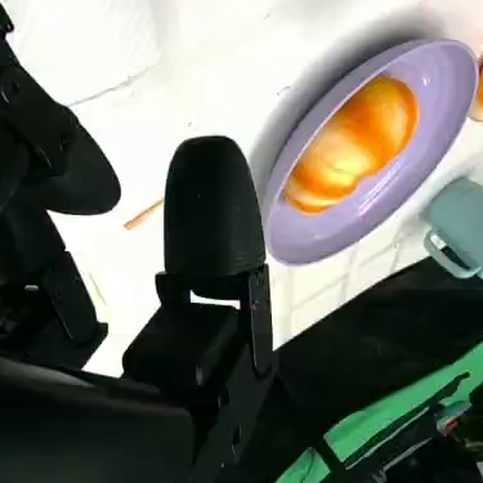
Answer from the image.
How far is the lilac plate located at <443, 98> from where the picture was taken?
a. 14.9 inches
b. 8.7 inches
a
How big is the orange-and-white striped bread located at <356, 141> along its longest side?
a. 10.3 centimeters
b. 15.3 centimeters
a
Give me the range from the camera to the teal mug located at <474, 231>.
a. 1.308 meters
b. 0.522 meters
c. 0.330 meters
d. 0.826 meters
b
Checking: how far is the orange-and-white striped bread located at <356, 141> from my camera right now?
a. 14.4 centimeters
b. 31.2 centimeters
b
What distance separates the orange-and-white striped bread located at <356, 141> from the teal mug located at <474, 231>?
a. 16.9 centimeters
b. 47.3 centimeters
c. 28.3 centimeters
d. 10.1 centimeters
c
